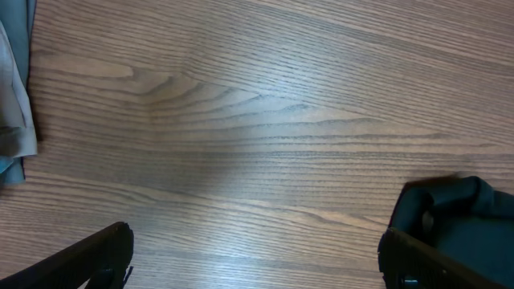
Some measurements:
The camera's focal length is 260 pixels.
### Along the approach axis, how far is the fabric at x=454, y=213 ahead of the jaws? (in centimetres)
16.5 cm from the fingertips.

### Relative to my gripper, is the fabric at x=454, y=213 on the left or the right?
Hmm, right.

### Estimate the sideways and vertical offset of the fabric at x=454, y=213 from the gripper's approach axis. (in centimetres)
Move the gripper 22.8 cm right and 13.2 cm down.

